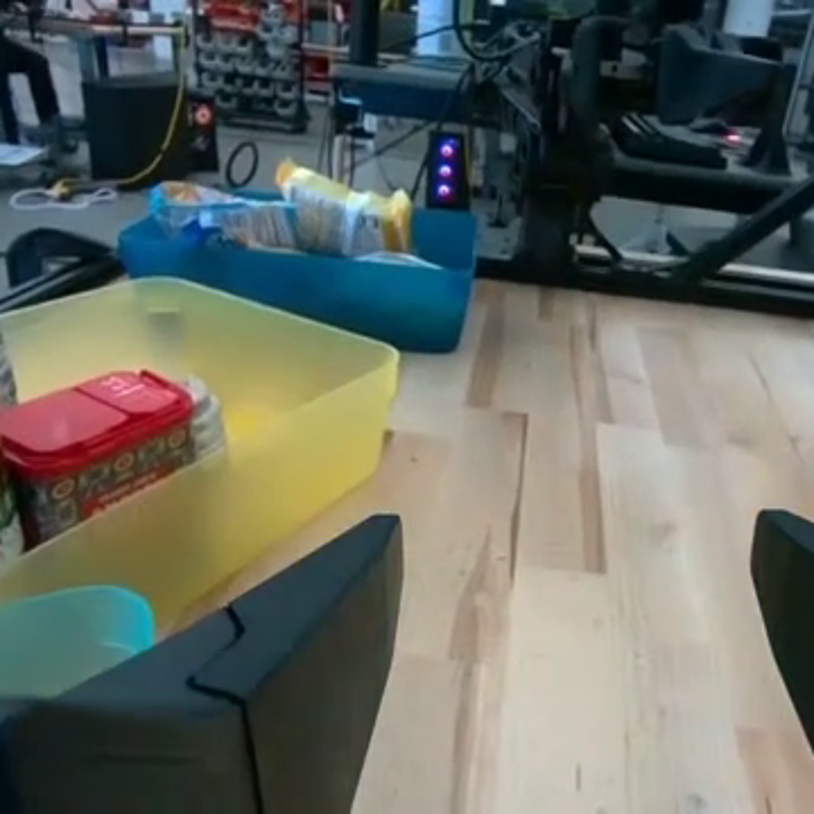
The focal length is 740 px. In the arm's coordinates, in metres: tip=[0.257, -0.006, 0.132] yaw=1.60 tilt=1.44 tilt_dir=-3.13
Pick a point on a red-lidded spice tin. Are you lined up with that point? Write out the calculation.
Red-lidded spice tin: pixel (98, 437)
Going straight down, the gripper lands: below the image
Offset right in the image ≈ -0.147 m
Offset up in the image ≈ 0.129 m
Image right, in the arm's axes = (cos(yaw), sin(yaw)) = (cos(1.60), sin(1.60)) = (-0.029, 1.000)
Image up, in the arm's axes = (-sin(yaw), cos(yaw)) = (-1.000, -0.029)
Move = offset right × image right + offset up × image up = -0.147 × (-0.029, 1.000) + 0.129 × (-1.000, -0.029) = (-0.125, -0.151) m
Target = tip + move = (0.257, -0.006) + (-0.125, -0.151) = (0.132, -0.157) m
Distance to move = √((-0.125)² + (-0.151)²) = 0.196 m
Lined up (within 0.02 m)? 0.196 ≥ 0.02, so no
